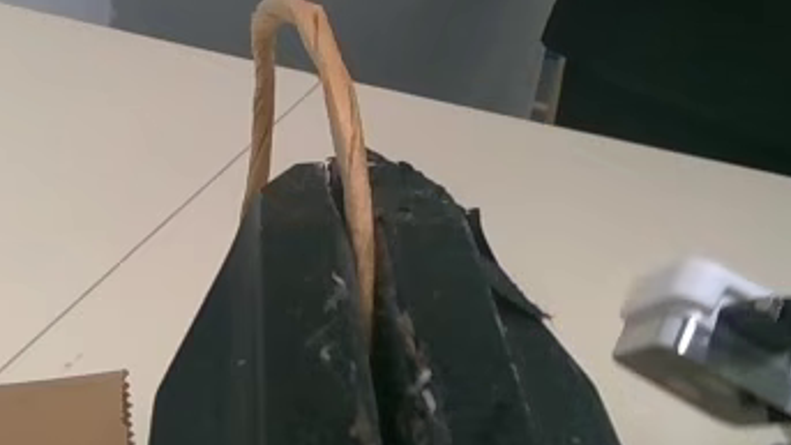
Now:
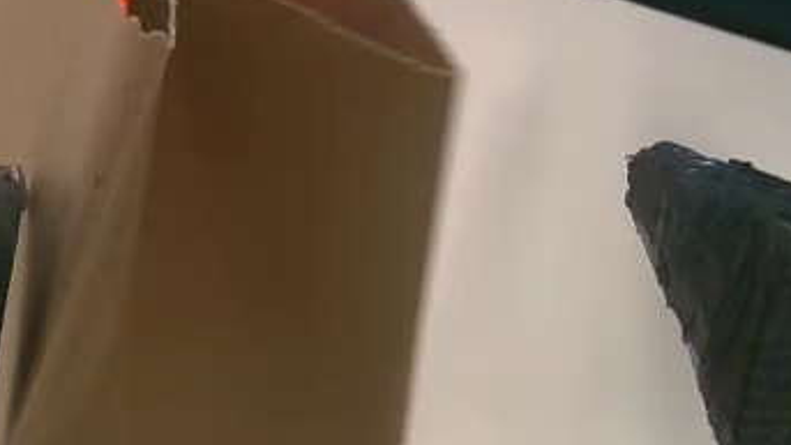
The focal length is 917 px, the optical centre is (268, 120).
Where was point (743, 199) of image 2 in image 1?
on the gripper
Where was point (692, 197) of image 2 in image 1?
on the gripper
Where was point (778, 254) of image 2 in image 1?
on the gripper
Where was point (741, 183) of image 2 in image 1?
on the gripper
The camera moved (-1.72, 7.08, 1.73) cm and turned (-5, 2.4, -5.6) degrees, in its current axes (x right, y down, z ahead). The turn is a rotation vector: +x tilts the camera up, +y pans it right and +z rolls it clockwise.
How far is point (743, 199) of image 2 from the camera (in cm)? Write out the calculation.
In image 1: it moves with the camera, so can't triangulate
Estimated depth ≈ 8.3 cm
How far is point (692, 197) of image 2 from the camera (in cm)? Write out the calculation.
In image 1: it moves with the camera, so can't triangulate
Estimated depth ≈ 9.0 cm
